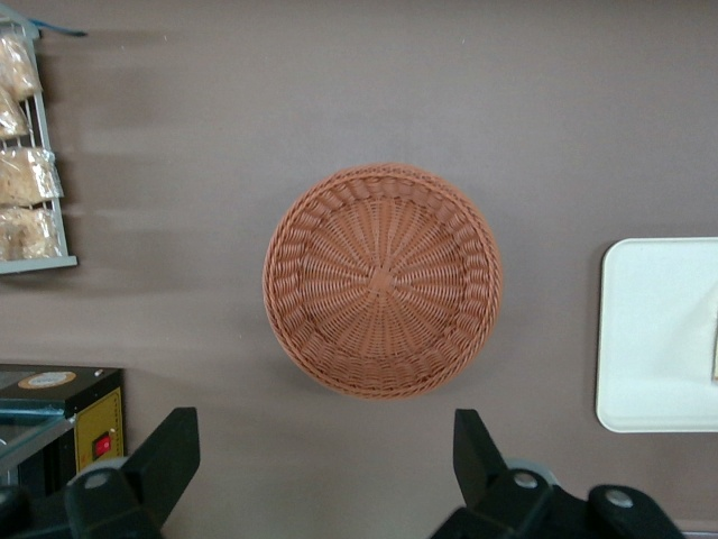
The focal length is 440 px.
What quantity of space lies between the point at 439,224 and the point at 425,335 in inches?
5.80

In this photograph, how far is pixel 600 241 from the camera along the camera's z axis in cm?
57.3

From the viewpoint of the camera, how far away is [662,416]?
23.35 inches

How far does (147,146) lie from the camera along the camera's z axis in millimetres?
581

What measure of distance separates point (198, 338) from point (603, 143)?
0.60 metres

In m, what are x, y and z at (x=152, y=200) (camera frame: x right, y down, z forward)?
(-0.286, -0.102, 0.589)

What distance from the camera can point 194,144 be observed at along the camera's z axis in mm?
579

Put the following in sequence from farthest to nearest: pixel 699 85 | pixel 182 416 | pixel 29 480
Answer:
pixel 699 85
pixel 29 480
pixel 182 416

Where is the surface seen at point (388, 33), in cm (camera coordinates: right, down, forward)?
(3.4, -31.0, 55.5)

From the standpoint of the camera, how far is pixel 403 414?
610 millimetres

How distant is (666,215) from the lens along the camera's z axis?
1.857 feet

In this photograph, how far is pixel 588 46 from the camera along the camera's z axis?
21.55 inches

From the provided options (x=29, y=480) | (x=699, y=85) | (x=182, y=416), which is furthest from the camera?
(x=699, y=85)

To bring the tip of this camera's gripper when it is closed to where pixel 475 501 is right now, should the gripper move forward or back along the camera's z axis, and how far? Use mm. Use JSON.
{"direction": "back", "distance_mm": 49}

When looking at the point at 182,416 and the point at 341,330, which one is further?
the point at 341,330

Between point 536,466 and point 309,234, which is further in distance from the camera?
point 536,466

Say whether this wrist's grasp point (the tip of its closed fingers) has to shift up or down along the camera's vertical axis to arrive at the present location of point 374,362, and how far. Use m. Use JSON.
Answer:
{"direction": "down", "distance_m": 0.064}

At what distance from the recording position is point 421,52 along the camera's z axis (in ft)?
1.82

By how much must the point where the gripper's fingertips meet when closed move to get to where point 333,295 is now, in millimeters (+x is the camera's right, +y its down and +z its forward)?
(-26, -25, 419)

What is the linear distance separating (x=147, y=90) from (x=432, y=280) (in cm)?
45.3

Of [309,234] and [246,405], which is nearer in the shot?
[309,234]

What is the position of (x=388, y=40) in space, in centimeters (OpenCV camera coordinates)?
(3.4, -30.1, 55.6)

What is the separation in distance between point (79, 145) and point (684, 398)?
891mm

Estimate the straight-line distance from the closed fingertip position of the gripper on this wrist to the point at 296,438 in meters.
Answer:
0.50

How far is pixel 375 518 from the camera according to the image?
0.63 m

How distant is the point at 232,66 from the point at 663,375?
70.9 cm

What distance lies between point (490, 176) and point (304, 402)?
1.310 feet
